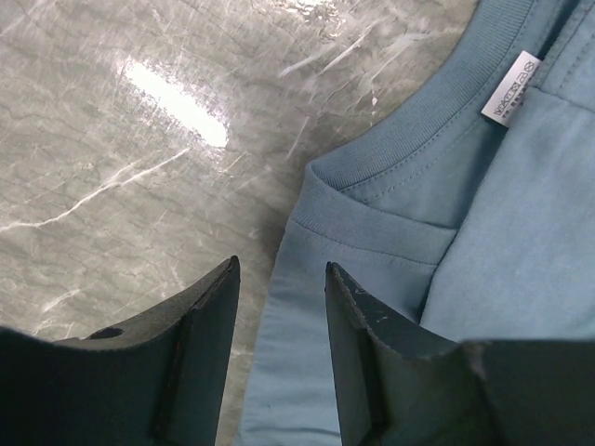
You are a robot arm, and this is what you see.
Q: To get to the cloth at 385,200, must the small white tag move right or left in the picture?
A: left
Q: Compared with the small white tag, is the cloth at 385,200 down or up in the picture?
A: down
